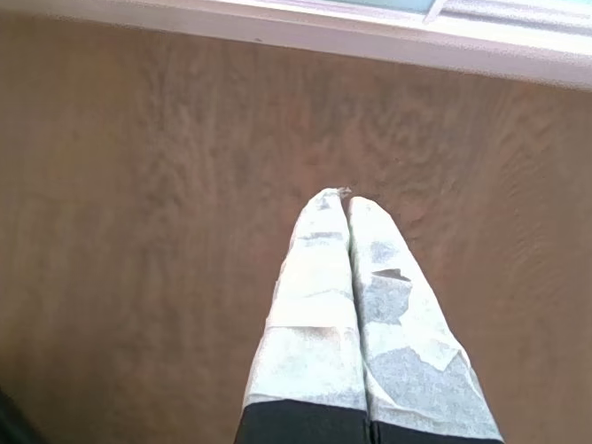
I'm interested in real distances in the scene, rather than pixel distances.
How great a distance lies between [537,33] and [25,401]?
0.708m

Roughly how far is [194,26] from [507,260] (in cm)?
47.0

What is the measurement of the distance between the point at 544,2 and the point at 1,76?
2.018ft

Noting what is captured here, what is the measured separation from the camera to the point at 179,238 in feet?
2.193

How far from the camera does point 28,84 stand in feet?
2.244

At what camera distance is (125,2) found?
2.175 feet

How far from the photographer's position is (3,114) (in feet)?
2.217

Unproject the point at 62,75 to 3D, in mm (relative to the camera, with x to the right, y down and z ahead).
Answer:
(-281, -175, 689)

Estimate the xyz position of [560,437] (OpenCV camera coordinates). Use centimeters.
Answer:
(31.4, 25.6, 67.1)

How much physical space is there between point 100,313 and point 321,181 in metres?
0.300

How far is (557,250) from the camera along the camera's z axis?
0.698 m

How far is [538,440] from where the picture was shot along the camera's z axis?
667 millimetres

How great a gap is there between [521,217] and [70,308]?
545mm

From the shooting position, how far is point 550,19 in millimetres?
627

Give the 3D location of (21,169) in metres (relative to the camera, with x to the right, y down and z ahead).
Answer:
(-0.321, -0.061, 0.667)

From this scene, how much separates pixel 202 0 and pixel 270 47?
102 mm

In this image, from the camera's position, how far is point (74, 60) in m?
0.693

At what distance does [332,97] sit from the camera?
70.9 centimetres
